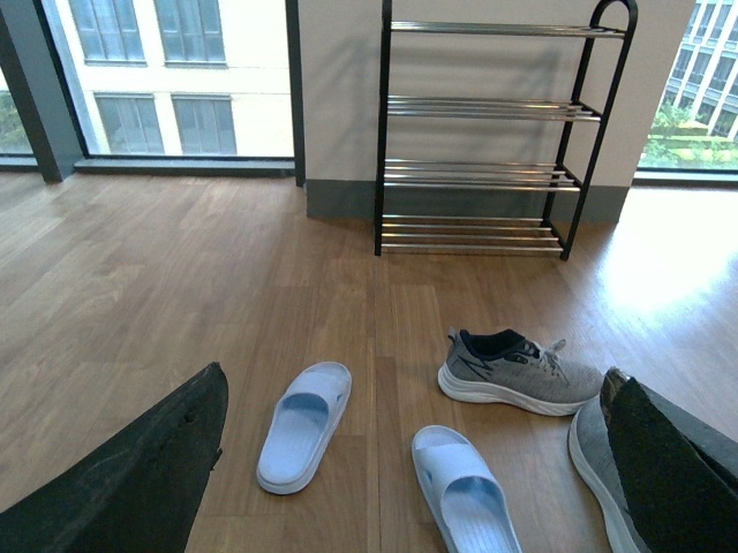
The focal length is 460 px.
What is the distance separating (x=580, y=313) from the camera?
95.4 cm

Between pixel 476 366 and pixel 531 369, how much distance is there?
8.7 cm

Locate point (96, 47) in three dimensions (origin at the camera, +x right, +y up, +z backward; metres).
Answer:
(-1.180, 1.021, -1.977)

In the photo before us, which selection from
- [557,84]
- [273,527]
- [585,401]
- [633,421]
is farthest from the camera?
[557,84]

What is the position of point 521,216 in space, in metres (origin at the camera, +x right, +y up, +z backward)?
(0.457, 0.200, -1.371)

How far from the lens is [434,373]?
806mm

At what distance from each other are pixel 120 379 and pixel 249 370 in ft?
0.711

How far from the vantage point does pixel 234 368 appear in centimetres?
80.8

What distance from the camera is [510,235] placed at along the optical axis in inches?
49.76

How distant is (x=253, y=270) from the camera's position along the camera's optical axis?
1099 mm

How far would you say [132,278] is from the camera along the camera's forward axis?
1065 millimetres

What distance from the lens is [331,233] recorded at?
4.185 feet

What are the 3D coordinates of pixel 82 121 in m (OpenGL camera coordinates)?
(-1.047, 0.592, -1.669)

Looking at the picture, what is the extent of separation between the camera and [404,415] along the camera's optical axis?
73.2cm

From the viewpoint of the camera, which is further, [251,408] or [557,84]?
[557,84]

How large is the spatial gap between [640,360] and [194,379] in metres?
0.923

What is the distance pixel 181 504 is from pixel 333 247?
1.128 meters

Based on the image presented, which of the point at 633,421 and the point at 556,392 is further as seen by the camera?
the point at 556,392

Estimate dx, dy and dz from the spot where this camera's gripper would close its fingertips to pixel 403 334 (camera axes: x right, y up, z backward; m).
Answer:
(0.058, -0.079, -0.793)

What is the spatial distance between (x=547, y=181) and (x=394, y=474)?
3.083ft

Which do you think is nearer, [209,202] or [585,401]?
[585,401]

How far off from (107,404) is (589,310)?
3.035ft

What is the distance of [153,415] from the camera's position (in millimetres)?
80

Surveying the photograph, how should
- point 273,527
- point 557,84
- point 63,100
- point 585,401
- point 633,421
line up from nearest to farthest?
point 633,421 → point 273,527 → point 585,401 → point 557,84 → point 63,100

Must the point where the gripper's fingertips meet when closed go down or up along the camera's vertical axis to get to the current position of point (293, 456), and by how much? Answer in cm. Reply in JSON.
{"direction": "down", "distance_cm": 22.0}

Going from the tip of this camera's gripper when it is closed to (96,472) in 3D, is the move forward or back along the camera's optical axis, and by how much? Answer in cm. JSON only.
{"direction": "back", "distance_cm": 3.5}

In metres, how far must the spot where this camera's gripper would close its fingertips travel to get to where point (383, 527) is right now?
0.562
